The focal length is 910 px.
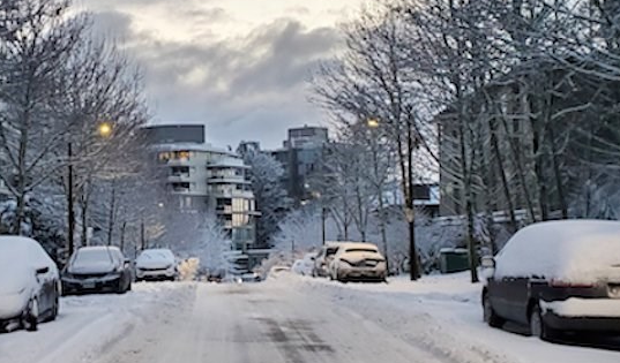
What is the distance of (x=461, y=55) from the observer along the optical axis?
21.5 m

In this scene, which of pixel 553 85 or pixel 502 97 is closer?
pixel 553 85

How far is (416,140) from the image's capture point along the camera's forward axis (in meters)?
32.2

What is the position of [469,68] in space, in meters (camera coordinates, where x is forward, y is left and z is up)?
(20.93, -3.57, 2.54)

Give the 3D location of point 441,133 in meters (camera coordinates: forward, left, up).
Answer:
(31.96, -4.52, 1.67)

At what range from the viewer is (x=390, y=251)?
173ft

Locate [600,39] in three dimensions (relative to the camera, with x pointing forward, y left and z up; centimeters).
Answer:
(1702, -526, 257)

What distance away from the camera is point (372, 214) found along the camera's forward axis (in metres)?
58.4

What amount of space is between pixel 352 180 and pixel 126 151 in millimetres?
16066

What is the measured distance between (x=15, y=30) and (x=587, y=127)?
64.3 ft

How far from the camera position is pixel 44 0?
906 inches

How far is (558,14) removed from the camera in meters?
17.2

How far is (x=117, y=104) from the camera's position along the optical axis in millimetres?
35961

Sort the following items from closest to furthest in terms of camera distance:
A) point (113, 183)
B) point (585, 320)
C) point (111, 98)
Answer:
1. point (585, 320)
2. point (111, 98)
3. point (113, 183)

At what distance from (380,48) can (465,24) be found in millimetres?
13259

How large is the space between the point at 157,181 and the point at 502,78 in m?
49.4

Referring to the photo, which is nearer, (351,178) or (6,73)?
(6,73)

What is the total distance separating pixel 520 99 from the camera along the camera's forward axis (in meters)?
28.0

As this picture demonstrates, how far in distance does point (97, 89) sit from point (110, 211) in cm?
2067

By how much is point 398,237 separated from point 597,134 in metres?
24.1

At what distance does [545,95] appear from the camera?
76.5 feet

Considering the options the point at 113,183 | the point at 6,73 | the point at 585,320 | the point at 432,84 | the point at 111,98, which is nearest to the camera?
the point at 585,320

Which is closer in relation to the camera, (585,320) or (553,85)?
(585,320)
